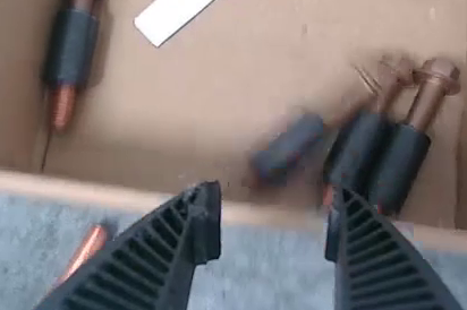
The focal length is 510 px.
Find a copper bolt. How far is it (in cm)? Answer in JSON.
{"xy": [438, 77], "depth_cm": 21.7}
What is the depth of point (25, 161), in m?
0.21
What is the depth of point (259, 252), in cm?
21.9
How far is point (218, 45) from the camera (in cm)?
23.8
